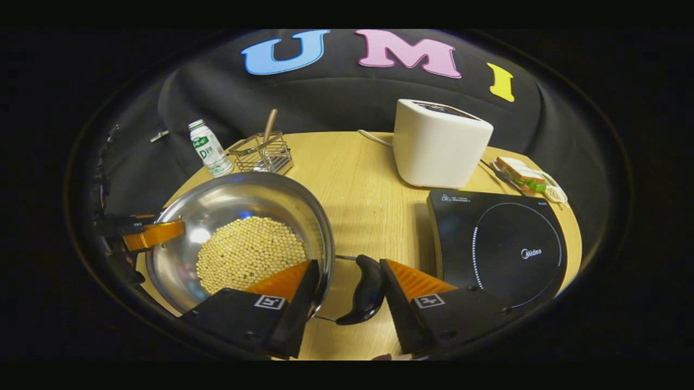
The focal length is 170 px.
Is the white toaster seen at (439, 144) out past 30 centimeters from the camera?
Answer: no
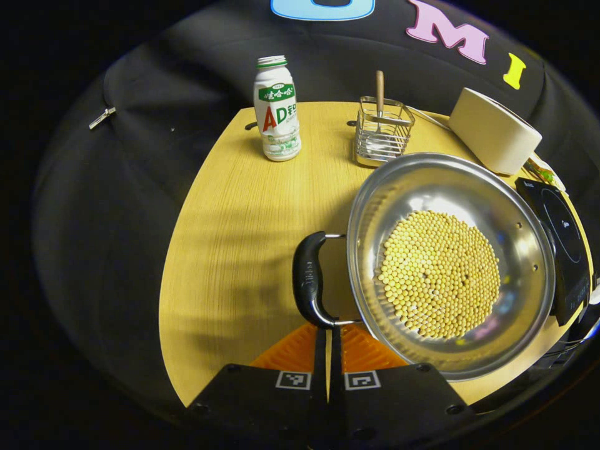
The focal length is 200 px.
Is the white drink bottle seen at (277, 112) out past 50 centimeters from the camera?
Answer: no
